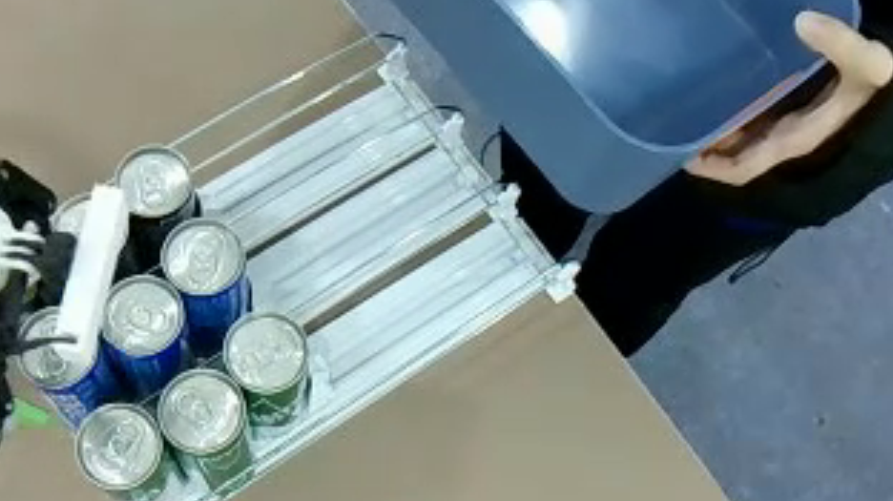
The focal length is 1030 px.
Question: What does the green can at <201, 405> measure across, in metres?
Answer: about 0.048 m

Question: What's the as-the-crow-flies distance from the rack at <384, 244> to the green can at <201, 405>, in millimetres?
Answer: about 244 mm

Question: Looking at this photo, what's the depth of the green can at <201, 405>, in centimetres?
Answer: about 59.4 cm

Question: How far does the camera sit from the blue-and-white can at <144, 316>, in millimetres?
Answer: about 605 mm

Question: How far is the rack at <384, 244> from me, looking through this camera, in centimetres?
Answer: about 78.9 cm

